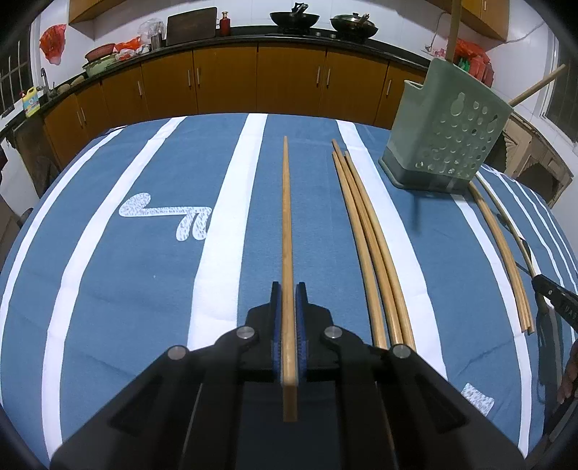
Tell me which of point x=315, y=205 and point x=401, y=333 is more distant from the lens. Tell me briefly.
Looking at point x=315, y=205 and point x=401, y=333, the one further back is point x=315, y=205.
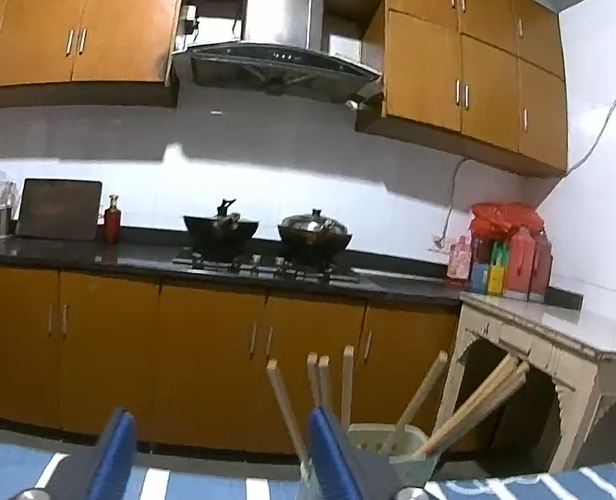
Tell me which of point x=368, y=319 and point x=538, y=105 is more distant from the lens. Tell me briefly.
Looking at point x=368, y=319 and point x=538, y=105, the one further back is point x=538, y=105.
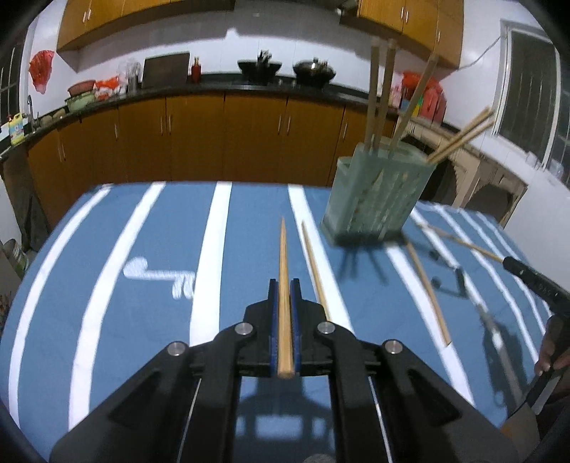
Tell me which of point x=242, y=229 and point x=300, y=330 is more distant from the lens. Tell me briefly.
Looking at point x=242, y=229 and point x=300, y=330, the one further back is point x=242, y=229.
